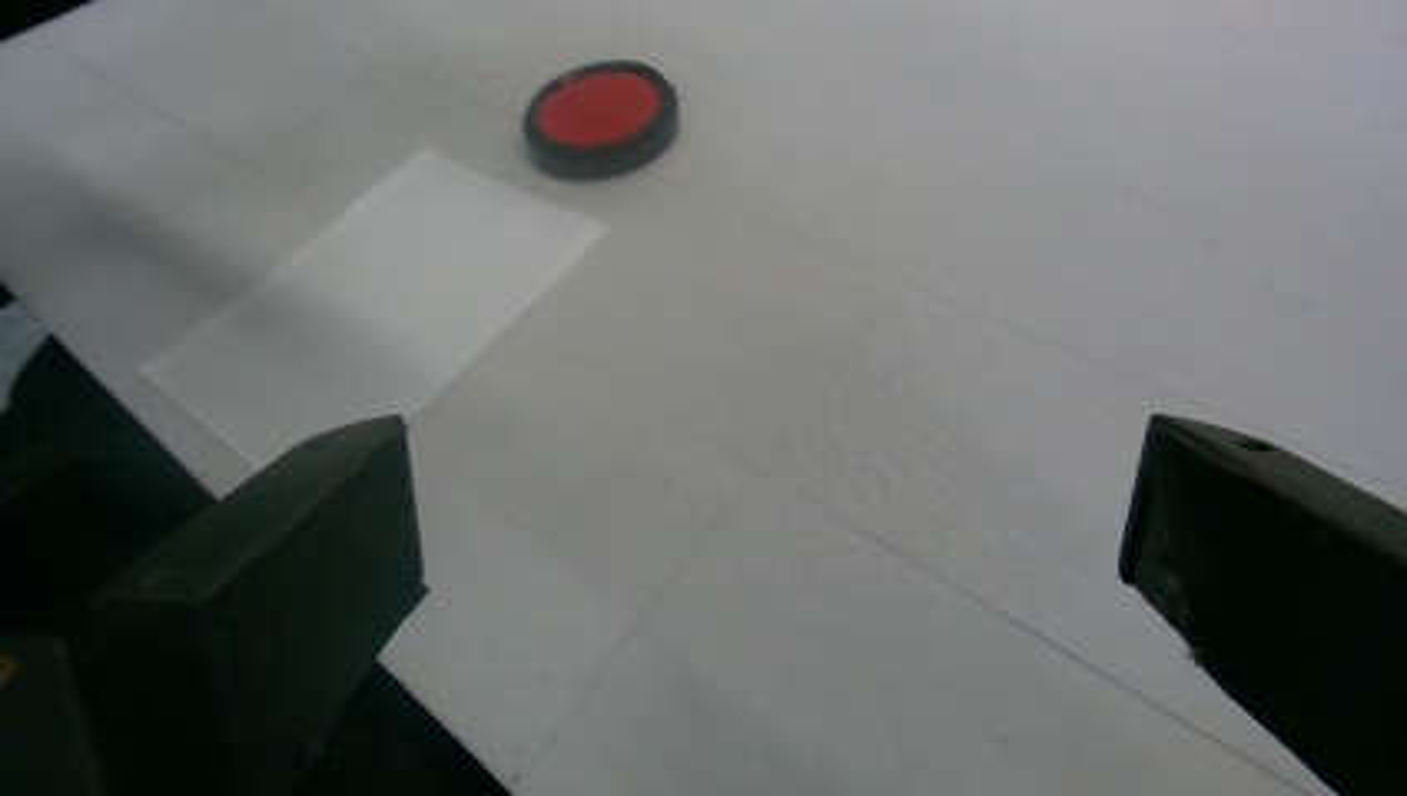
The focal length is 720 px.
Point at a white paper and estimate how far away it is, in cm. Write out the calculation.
Position in the image: (373, 316)
Edge pixels: (219, 436), (528, 196)
Size in pixels = √((528 - 219)² + (436 - 196)²) = 391 px
Actual size ≈ 14.8 cm
Depth = focal length · actual size / size in pixels = 720 · 14.8 / 391 = 27.3 cm
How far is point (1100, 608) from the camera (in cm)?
18.6
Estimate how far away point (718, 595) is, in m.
0.200
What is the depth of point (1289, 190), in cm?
26.4
